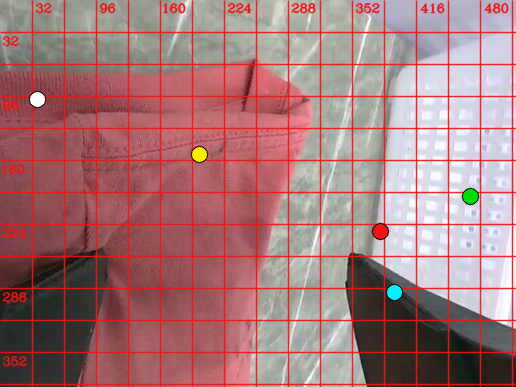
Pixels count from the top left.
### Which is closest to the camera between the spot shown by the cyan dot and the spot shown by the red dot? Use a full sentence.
Between the spot shown by the red dot and the spot shown by the cyan dot, the nearer to the camera turns out to be the spot shown by the cyan dot.

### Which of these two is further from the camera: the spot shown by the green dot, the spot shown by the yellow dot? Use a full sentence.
Of the spot shown by the green dot and the spot shown by the yellow dot, the one with the larger depth is the spot shown by the green dot.

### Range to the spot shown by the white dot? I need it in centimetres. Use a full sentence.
The spot shown by the white dot is at a depth of 12.1 cm.

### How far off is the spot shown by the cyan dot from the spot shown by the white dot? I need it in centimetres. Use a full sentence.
distance from the spot shown by the white dot to the spot shown by the cyan dot is roughly 11.1 cm

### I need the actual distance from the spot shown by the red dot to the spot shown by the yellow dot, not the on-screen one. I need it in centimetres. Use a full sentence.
From the spot shown by the red dot to the spot shown by the yellow dot it is 21.0 cm.

